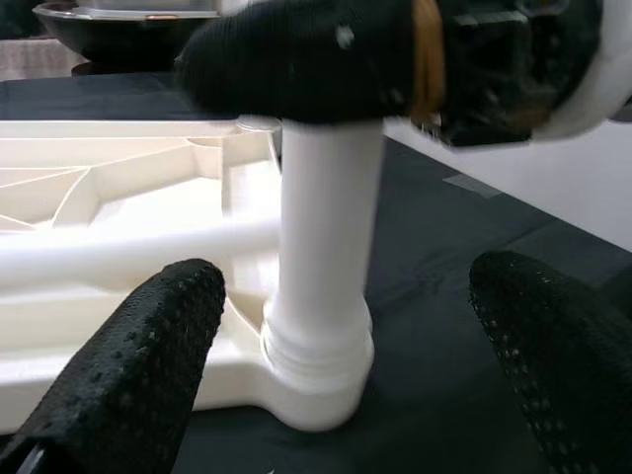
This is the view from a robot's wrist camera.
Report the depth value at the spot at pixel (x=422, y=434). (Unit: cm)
20.2 cm.
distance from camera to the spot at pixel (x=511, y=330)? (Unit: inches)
3.2 in.
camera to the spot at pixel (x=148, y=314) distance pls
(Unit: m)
0.069 m.
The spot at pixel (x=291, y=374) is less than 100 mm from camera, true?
No.
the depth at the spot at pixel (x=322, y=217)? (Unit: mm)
151 mm.
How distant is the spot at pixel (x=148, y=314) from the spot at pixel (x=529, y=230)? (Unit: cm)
40.2 cm.
